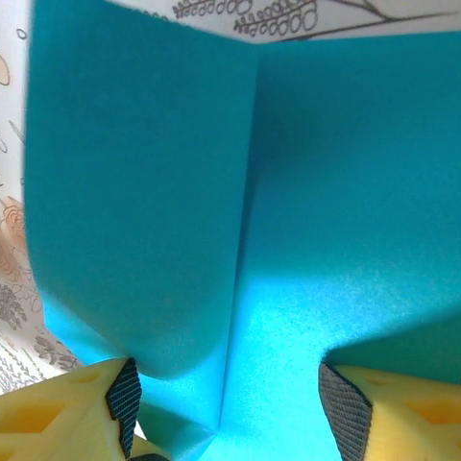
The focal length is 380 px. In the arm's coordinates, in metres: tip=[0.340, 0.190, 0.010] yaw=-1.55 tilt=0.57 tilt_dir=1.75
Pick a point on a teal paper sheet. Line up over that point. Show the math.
Teal paper sheet: at (197, 261)
Where the gripper would land: (254, 353)
Offset right in the image ≈ -0.013 m
Offset up in the image ≈ 0.027 m
Image right, in the arm's axes = (cos(yaw), sin(yaw)) = (cos(-1.55), sin(-1.55)) = (0.021, -1.000)
Image up, in the arm's axes = (-sin(yaw), cos(yaw)) = (1.000, 0.021)
Move = offset right × image right + offset up × image up = -0.013 × (0.021, -1.000) + 0.027 × (1.000, 0.021) = (0.027, 0.014) m
New position = tip + move = (0.340, 0.190) + (0.027, 0.014) = (0.367, 0.204) m
Length of the move = √(0.027² + 0.014²) = 0.030 m
Lined up to begin with (within 0.02 m)? 0.030 ≥ 0.02, so no
